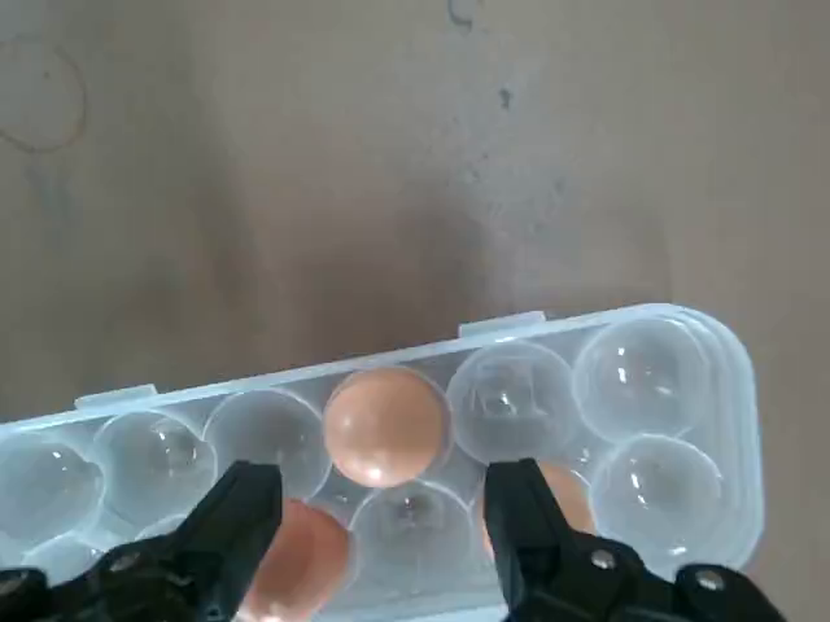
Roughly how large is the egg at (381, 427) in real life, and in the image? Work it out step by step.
True size ≈ 4.3 cm
Opposite edges: (324, 427), (444, 427)
Apparent size = 444 - 324 = 120 px
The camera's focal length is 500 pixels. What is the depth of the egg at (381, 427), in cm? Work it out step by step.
Distance = focal length · true size / apparent size = 500 · 4.3 / 120 = 17.9 cm
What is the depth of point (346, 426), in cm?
17.0
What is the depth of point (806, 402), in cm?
21.0
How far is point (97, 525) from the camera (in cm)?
20.5
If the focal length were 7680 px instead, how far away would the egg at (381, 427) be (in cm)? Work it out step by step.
Distance = focal length · true size / apparent size = 7680 · 4.3 / 120 = 275.2 cm
